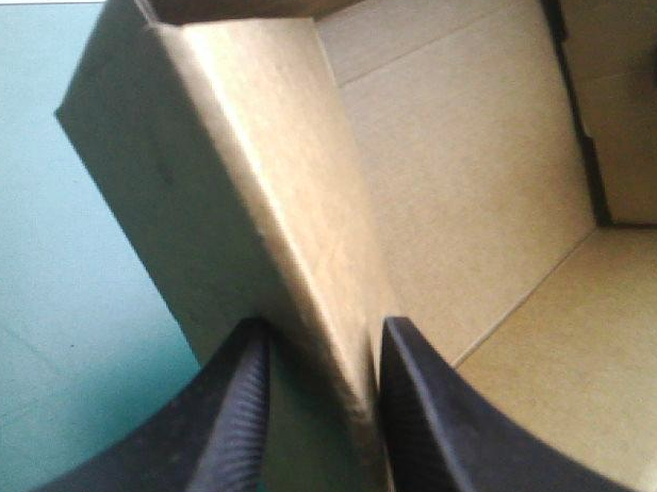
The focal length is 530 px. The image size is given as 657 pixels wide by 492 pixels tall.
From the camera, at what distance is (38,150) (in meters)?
0.40

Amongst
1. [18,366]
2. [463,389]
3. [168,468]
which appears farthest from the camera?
[18,366]

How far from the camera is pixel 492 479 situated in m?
0.06

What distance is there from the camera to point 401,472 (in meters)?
0.10

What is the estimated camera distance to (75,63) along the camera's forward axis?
0.44m

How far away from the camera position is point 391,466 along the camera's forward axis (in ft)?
0.38

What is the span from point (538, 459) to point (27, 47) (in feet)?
1.63

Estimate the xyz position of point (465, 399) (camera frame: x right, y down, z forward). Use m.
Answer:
(0.021, 0.024, 0.084)

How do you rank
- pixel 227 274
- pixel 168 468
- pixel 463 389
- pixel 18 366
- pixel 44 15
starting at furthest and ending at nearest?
pixel 44 15 → pixel 18 366 → pixel 227 274 → pixel 463 389 → pixel 168 468

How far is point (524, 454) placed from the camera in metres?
0.07

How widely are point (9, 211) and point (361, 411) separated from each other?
0.35 m

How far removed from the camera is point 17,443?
31.8 centimetres

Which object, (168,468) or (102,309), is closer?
(168,468)

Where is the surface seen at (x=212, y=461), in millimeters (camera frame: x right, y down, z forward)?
(-14, 27, 67)

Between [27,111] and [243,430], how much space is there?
0.41 m

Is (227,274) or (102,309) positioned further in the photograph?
(102,309)

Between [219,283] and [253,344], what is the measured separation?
1.05 inches

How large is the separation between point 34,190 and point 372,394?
1.162ft

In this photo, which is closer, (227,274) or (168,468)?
(168,468)

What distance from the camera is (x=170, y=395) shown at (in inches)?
14.34

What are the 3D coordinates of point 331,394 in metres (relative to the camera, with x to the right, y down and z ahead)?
(0.001, 0.031, 0.112)

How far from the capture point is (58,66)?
436 millimetres

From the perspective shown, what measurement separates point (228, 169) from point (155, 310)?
313 millimetres
